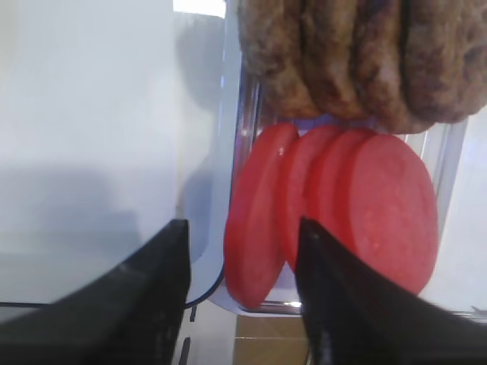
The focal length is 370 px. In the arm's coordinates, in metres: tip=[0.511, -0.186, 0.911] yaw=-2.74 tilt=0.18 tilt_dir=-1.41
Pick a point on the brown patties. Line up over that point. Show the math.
Brown patties: pixel (347, 53)
Spot straight below the gripper: (242, 233)
Error right in the picture ≈ 0.039 m
Error up in the picture ≈ 0.064 m
Picture right, in the arm's axes = (cos(yaw), sin(yaw)) = (cos(-2.74), sin(-2.74)) = (-0.920, -0.391)
Picture up, in the arm's axes = (-sin(yaw), cos(yaw)) = (0.391, -0.920)
Move = error right × picture right + error up × picture up = 0.039 × (-0.920, -0.391) + 0.064 × (0.391, -0.920) = (-0.011, -0.074) m
Target = tip + move = (0.511, -0.186) + (-0.011, -0.074) = (0.500, -0.260) m
Distance to move = √((-0.011)² + (-0.074)²) = 0.075 m
Lined up before the move (within 0.02 m)? 0.075 ≥ 0.02, so no
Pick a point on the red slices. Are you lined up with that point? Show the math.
Red slices: pixel (335, 208)
Spot straight below the gripper: (242, 233)
Error right in the picture ≈ 0.041 m
Error up in the picture ≈ 0.001 m
Picture right, in the arm's axes = (cos(yaw), sin(yaw)) = (cos(-2.74), sin(-2.74)) = (-0.920, -0.391)
Picture up, in the arm's axes = (-sin(yaw), cos(yaw)) = (0.391, -0.920)
Move = error right × picture right + error up × picture up = 0.041 × (-0.920, -0.391) + 0.001 × (0.391, -0.920) = (-0.037, -0.017) m
Target = tip + move = (0.511, -0.186) + (-0.037, -0.017) = (0.474, -0.203) m
Distance to move = √((-0.037)² + (-0.017)²) = 0.041 m
Lined up (within 0.02 m)? 0.041 ≥ 0.02, so no
